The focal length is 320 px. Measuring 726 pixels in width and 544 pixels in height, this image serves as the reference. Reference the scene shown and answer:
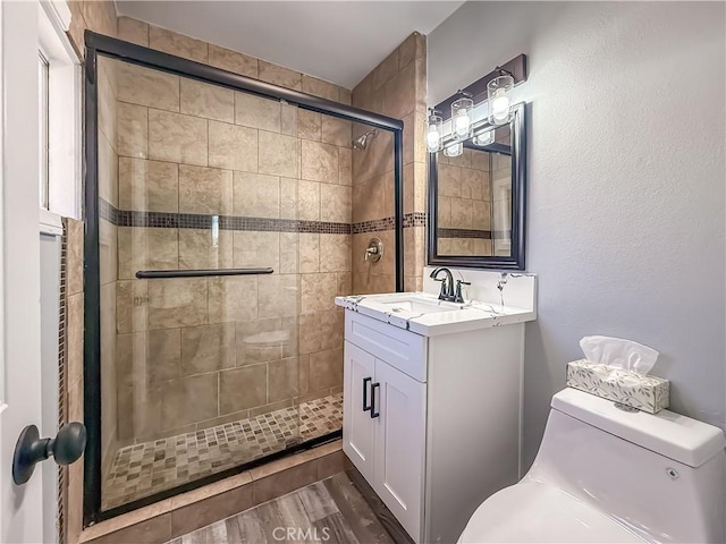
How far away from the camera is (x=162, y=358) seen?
6.12 ft

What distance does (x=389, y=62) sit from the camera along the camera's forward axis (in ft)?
6.72

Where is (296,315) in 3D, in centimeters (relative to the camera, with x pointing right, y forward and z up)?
(-44, 214, -29)

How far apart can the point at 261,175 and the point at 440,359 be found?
1614 millimetres

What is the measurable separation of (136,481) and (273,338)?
942 millimetres

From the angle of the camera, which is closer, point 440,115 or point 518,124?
point 518,124

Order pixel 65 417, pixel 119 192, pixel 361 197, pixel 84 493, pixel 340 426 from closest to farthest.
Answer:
pixel 65 417, pixel 84 493, pixel 119 192, pixel 340 426, pixel 361 197

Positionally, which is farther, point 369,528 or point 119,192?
point 119,192

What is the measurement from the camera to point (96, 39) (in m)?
1.20

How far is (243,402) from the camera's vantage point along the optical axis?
6.83 feet

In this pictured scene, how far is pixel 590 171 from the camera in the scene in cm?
114

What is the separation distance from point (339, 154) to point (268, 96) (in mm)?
862

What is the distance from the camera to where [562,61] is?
1.22 meters

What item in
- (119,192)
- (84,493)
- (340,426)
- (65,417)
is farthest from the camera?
(340,426)

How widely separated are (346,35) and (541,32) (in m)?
1.07

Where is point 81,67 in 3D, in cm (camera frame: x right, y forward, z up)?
(-103, 118, 75)

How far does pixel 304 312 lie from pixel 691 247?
1.99 meters

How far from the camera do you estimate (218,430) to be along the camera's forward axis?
1.96m

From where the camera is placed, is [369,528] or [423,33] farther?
[423,33]

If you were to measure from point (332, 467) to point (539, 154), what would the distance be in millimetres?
1763

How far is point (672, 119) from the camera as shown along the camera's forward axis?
0.95 meters

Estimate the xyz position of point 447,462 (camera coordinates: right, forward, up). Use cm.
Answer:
(30, 113, -67)

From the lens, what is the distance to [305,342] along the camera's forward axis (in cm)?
233
